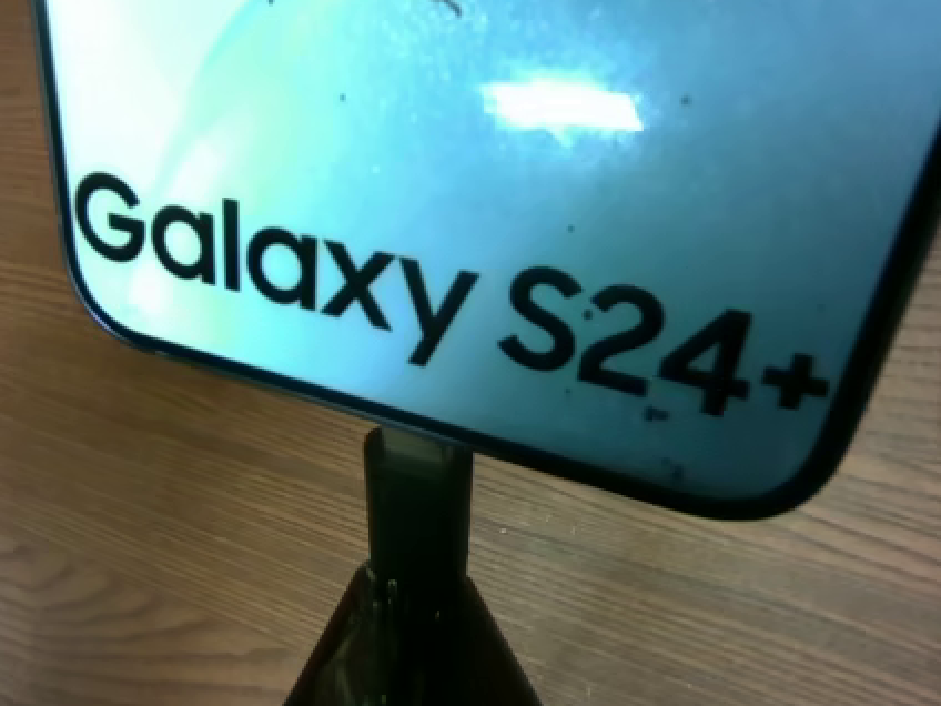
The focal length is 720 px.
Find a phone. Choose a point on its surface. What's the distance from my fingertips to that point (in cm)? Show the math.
Where the fingertips would meet: pixel (431, 610), depth ≈ 9.5 cm
Phone: pixel (515, 194), depth ≈ 5.8 cm
Forward = object depth - fingertip depth = 5.8 - 9.5 = -3.7 cm
Right of the fingertips ≈ 0.7 cm
Down from the fingertips ≈ -4.7 cm
Total distance = √(forward² + right² + down²) = √((-3.7)² + 0.7² + (-4.7)²) = 6.0 cm
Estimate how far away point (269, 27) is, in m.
0.058
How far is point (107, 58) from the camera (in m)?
0.064
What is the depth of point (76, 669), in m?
0.392
